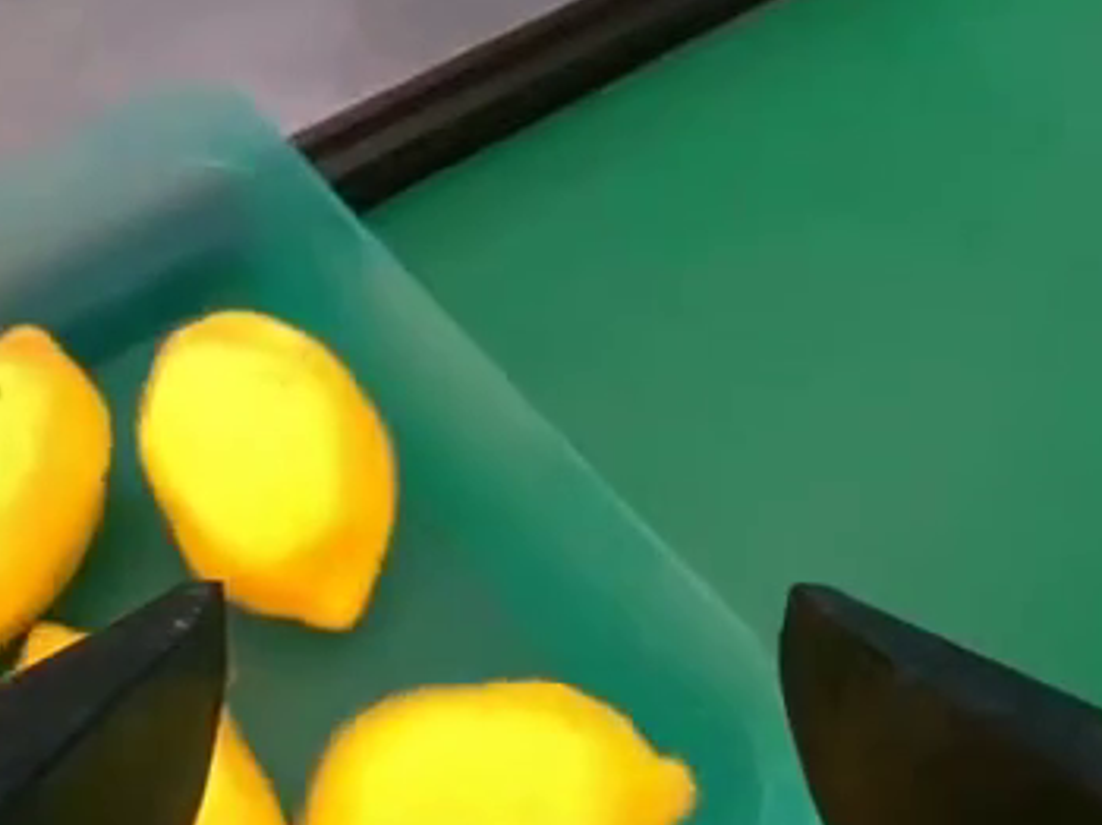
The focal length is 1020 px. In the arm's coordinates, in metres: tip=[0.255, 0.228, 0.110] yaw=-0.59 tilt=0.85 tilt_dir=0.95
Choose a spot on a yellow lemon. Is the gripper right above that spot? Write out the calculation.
Yellow lemon: at (502, 804)
Spot straight below the gripper: (460, 774)
Gap right in the picture ≈ 0.007 m
Gap up in the picture ≈ -0.005 m
Picture right, in the arm's axes = (cos(yaw), sin(yaw)) = (cos(-0.59), sin(-0.59)) = (0.831, -0.556)
Picture up, in the arm's axes = (-sin(yaw), cos(yaw)) = (0.556, 0.831)
Move = gap right × picture right + gap up × picture up = 0.007 × (0.831, -0.556) + (-0.005) × (0.556, 0.831) = (0.003, -0.008) m
New position = tip + move = (0.255, 0.228) + (0.003, -0.008) = (0.258, 0.220) m
Distance to move = √(0.003² + (-0.008)²) = 0.009 m
Lined up (within 0.02 m)? 0.009 < 0.02, so yes
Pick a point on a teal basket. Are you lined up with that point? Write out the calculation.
Teal basket: at (165, 221)
Spot straight below the gripper: (460, 774)
Gap right in the picture ≈ -0.064 m
Gap up in the picture ≈ 0.119 m
Picture right, in the arm's axes = (cos(yaw), sin(yaw)) = (cos(-0.59), sin(-0.59)) = (0.831, -0.556)
Picture up, in the arm's axes = (-sin(yaw), cos(yaw)) = (0.556, 0.831)
Move = gap right × picture right + gap up × picture up = -0.064 × (0.831, -0.556) + 0.119 × (0.556, 0.831) = (0.013, 0.134) m
New position = tip + move = (0.255, 0.228) + (0.013, 0.134) = (0.268, 0.362) m
Distance to move = √(0.013² + 0.134²) = 0.135 m
Lined up (within 0.02 m)? 0.135 ≥ 0.02, so no
